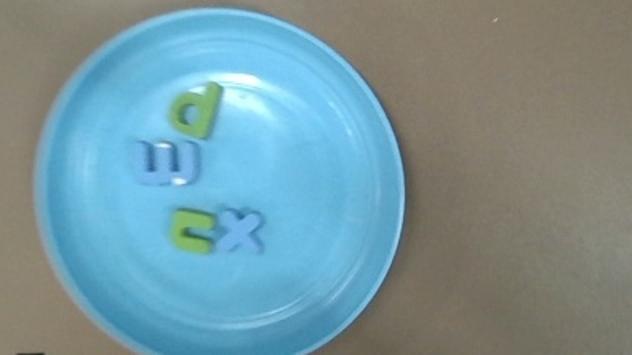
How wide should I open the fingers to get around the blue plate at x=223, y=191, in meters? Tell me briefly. The blue plate at x=223, y=191 is roughly 0.200 m across.
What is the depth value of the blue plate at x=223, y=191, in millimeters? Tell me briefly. Looking through the camera, the blue plate at x=223, y=191 is about 354 mm away.
